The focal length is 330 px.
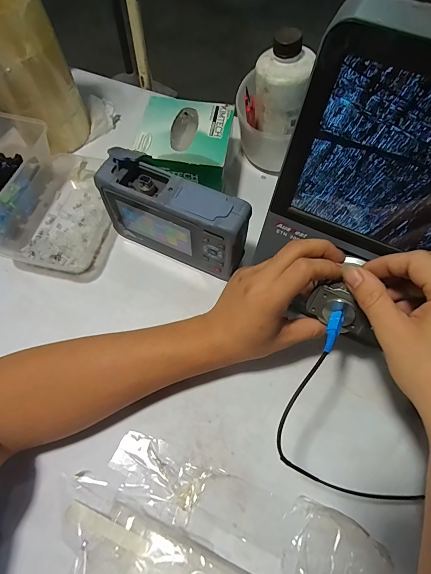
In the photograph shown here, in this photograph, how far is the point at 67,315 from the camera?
15.30 inches

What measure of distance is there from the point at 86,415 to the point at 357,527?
27.0 cm

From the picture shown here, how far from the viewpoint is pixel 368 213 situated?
28.0 cm

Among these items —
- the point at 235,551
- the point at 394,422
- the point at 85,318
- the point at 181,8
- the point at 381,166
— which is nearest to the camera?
the point at 381,166

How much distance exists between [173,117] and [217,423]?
38.9 centimetres

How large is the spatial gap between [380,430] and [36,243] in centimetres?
46.1

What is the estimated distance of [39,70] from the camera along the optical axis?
0.41 metres

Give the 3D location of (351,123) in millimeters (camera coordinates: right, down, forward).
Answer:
(99, -120, 240)

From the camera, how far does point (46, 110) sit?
45.0cm

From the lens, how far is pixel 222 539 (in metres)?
0.30

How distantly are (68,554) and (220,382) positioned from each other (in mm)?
200

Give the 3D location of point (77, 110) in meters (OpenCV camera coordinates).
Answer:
(-0.202, -0.258, 0.480)

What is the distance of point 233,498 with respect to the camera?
0.31 metres

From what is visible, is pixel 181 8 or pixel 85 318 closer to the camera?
pixel 85 318

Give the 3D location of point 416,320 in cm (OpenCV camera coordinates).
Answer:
(13.7, 2.3, 22.5)

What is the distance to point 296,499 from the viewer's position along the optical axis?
1.026 ft

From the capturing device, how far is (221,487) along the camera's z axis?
1.042 ft

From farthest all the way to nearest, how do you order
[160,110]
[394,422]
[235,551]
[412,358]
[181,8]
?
[181,8], [160,110], [394,422], [235,551], [412,358]

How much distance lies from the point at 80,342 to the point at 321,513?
0.919ft

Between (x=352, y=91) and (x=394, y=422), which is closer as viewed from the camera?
(x=352, y=91)

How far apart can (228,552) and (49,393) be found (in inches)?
8.40

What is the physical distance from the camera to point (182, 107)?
448 millimetres
